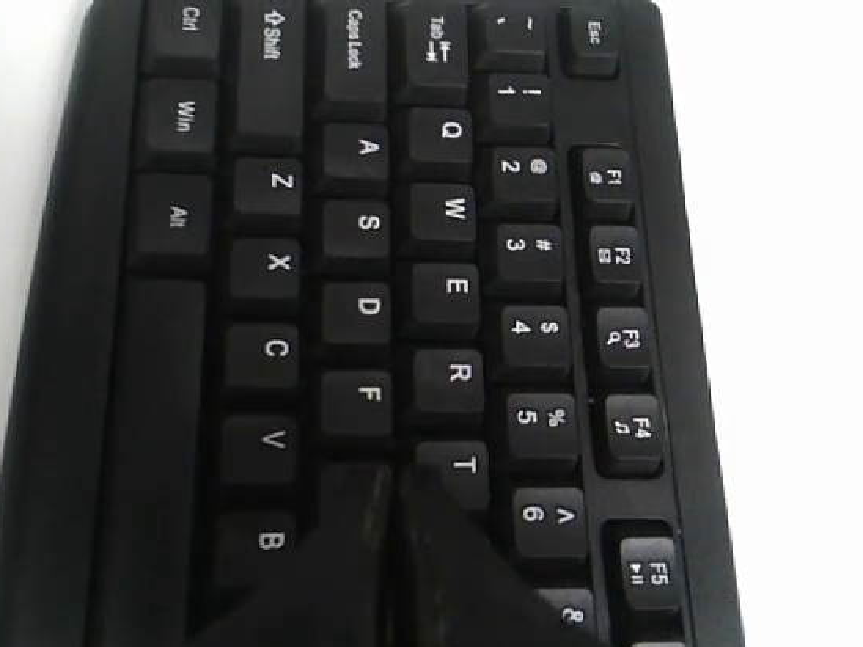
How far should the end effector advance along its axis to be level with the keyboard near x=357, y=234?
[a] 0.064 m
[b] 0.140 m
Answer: a
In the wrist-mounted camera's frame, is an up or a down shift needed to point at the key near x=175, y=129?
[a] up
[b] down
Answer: a
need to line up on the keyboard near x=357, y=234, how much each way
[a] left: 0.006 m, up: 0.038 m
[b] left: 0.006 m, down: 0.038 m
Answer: a
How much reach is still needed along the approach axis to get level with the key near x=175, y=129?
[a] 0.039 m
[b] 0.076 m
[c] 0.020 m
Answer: b
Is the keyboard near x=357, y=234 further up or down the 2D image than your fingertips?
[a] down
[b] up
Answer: b
